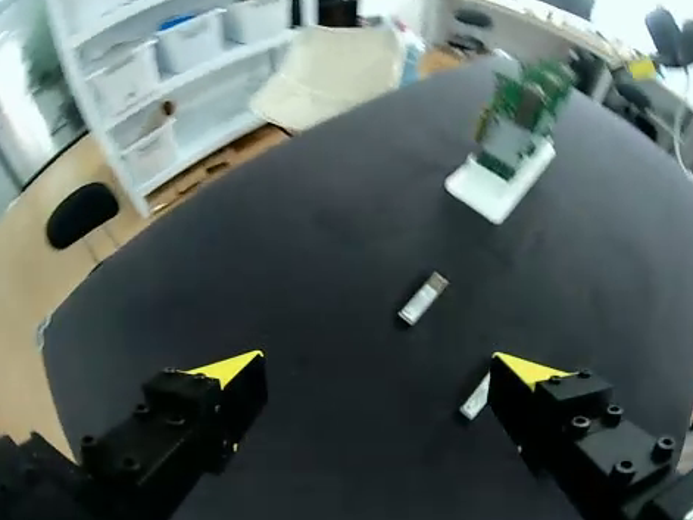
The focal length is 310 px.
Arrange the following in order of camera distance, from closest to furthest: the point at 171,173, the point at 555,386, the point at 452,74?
the point at 555,386
the point at 452,74
the point at 171,173

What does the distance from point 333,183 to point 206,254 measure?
0.17m

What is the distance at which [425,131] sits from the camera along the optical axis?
0.42 metres

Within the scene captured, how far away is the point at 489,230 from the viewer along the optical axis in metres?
0.32

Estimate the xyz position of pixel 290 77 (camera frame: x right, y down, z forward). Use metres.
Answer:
(-0.261, -0.784, 1.165)

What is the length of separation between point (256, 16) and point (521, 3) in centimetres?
250.5

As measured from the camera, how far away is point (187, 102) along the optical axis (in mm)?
1499

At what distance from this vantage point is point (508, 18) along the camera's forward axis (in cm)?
201.2

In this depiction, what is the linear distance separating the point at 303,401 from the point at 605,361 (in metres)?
0.30

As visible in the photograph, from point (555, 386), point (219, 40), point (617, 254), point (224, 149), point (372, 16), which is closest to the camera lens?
point (555, 386)

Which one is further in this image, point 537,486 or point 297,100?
point 297,100

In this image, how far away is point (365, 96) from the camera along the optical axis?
3.958 feet

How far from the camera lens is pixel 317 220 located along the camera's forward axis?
1.086 ft

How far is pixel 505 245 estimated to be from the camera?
0.31 meters

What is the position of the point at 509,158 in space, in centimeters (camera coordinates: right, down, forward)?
(17.5, -11.0, 28.9)

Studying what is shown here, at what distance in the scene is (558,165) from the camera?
0.38m

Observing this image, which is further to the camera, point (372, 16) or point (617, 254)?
point (372, 16)

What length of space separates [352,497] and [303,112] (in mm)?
1265

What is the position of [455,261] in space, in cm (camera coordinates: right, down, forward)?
(10.9, 0.2, 29.8)

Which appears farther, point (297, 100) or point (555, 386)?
point (297, 100)

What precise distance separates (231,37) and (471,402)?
1649 millimetres

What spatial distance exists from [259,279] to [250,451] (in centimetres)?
15.9

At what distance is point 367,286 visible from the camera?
285mm
